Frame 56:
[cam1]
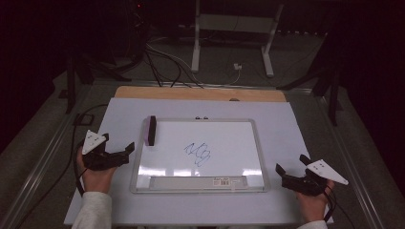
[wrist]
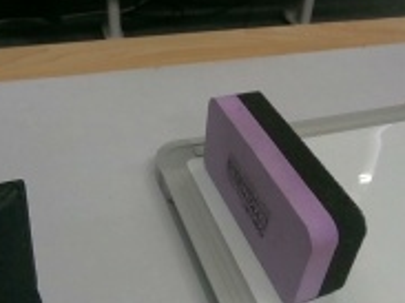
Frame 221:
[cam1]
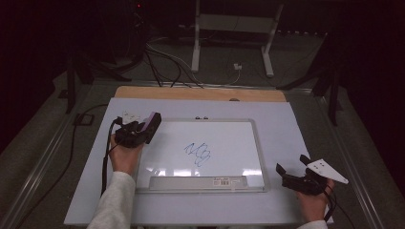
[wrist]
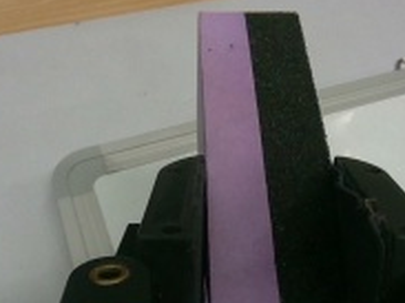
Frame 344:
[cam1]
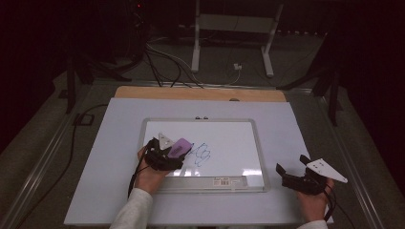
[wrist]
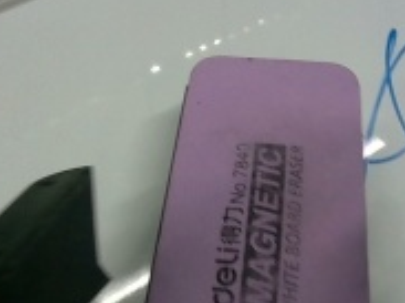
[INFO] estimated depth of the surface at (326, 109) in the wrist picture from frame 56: 36.1cm.
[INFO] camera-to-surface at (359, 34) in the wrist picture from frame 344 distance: 19.0cm.
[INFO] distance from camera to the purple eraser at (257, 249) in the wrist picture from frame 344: 10.7cm.
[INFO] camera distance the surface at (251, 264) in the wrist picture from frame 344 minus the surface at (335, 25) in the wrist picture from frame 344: -8.8cm.
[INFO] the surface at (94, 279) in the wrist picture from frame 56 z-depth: 23.2cm.
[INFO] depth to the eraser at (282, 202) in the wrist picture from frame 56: 20.2cm.
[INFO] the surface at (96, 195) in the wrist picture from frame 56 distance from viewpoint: 27.7cm.
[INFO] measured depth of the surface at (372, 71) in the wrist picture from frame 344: 17.9cm.
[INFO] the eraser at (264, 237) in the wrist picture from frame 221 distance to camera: 8.8cm.
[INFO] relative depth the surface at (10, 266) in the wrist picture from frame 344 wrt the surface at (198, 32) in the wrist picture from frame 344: -13.1cm.
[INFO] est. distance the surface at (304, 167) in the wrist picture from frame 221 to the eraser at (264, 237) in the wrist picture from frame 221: 1.8cm.
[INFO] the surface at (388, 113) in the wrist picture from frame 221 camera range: 25.3cm.
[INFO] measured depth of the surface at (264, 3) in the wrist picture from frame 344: 20.3cm.
